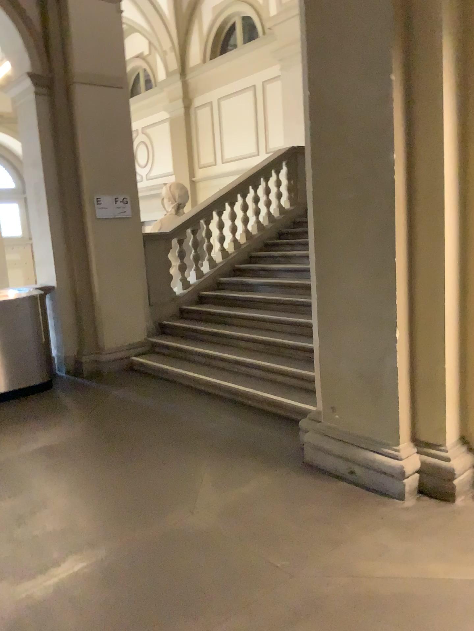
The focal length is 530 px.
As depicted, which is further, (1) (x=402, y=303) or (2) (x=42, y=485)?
(2) (x=42, y=485)

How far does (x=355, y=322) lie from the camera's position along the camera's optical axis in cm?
298

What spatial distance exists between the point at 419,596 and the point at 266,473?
1.26 m

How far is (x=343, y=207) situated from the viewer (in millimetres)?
2912

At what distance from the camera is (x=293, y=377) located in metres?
4.55

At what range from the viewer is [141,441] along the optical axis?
3840 millimetres

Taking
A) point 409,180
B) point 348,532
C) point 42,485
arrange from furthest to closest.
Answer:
1. point 42,485
2. point 409,180
3. point 348,532

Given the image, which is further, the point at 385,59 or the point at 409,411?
the point at 409,411

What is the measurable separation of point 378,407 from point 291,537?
0.88 meters

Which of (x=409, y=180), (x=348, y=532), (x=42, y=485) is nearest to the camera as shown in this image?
(x=348, y=532)

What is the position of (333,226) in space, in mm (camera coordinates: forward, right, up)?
(2977, 537, 490)

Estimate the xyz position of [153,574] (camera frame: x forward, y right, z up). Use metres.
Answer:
(2.29, -0.37, -1.13)

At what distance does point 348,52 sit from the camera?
108 inches

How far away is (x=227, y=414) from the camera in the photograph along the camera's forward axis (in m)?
4.28

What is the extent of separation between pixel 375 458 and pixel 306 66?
222 centimetres

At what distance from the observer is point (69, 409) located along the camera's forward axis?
4.66 metres

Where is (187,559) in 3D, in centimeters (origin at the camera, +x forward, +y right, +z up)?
(238, -23, -111)

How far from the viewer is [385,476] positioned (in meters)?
2.86

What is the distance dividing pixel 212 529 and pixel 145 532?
13.1 inches

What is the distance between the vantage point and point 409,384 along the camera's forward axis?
2.83m

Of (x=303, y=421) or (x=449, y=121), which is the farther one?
(x=303, y=421)

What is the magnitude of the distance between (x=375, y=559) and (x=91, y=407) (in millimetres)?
3064

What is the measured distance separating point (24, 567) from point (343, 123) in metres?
2.71
